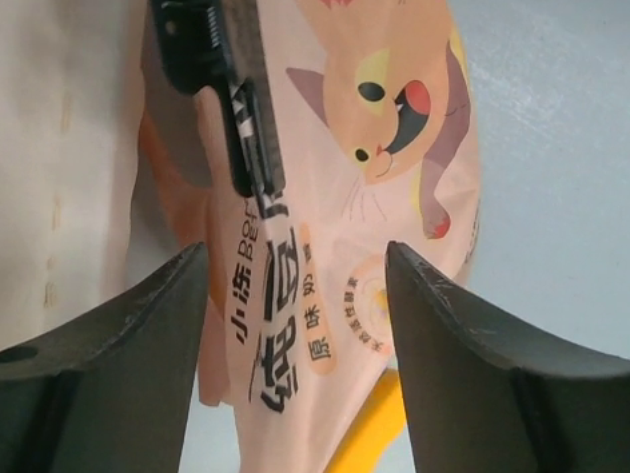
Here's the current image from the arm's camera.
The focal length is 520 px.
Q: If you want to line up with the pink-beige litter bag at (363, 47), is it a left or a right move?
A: Right for the pink-beige litter bag at (363, 47).
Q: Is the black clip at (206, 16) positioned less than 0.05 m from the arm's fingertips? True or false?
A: false
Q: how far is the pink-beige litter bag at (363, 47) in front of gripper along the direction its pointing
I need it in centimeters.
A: Approximately 8.6 cm.
